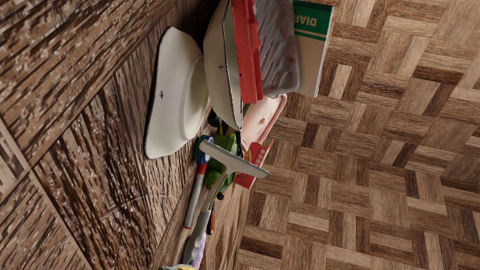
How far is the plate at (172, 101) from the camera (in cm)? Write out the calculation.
Opposite edges: (174, 26), (154, 159)
Physical size ~ 18.0 cm
Size in pixels = sqrt((174 - 154)**2 + (159 - 26)**2) = 134 px
Focal length ~ 340 px
Depth = focal length * physical size / size in pixels = 340 * 18.0 / 134 = 45.7 cm
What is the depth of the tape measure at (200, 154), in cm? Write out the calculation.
Opposite edges: (205, 134), (201, 164)
Physical size ~ 5.7 cm
Size in pixels = sqrt((205 - 201)**2 + (164 - 134)**2) = 30 px
Depth = focal length * physical size / size in pixels = 340 * 5.7 / 30 = 64.6 cm
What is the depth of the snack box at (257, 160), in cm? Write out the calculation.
Opposite edges: (272, 140), (248, 189)
Physical size ~ 13.3 cm
Size in pixels = sqrt((272 - 248)**2 + (189 - 140)**2) = 55 px
Depth = focal length * physical size / size in pixels = 340 * 13.3 / 55 = 82.2 cm
